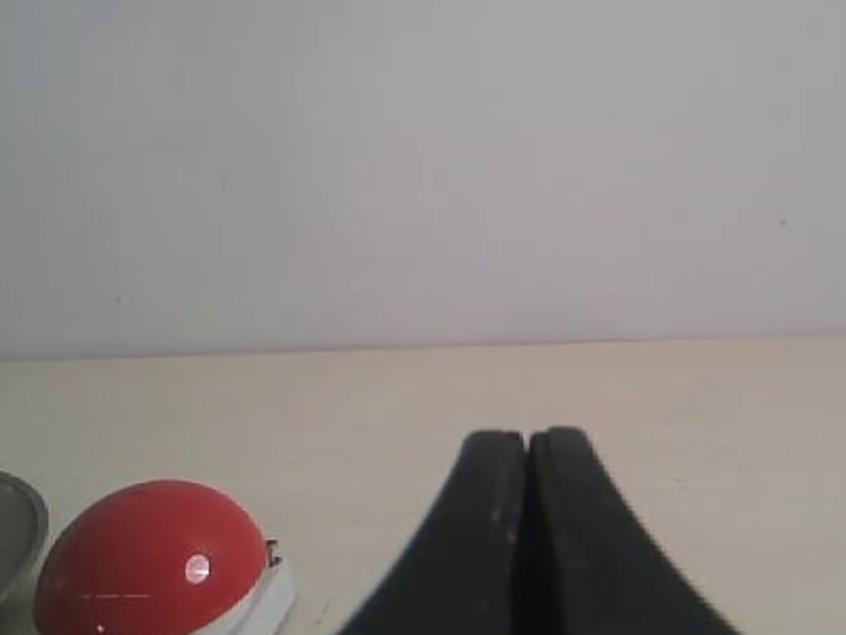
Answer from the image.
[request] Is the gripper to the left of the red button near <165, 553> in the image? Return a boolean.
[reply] false
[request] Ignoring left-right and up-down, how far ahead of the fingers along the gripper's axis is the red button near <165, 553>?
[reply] 235 mm
